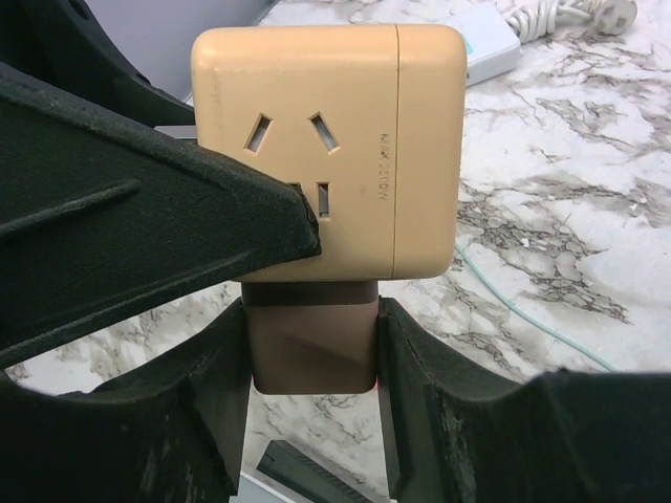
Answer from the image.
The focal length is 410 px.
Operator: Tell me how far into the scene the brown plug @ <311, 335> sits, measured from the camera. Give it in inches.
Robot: 4.8in
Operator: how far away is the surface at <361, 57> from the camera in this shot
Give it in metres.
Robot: 0.084m
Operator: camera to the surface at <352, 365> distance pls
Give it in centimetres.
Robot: 12.4cm
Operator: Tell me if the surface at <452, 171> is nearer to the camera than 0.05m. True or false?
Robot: False
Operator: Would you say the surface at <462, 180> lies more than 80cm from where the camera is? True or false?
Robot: False
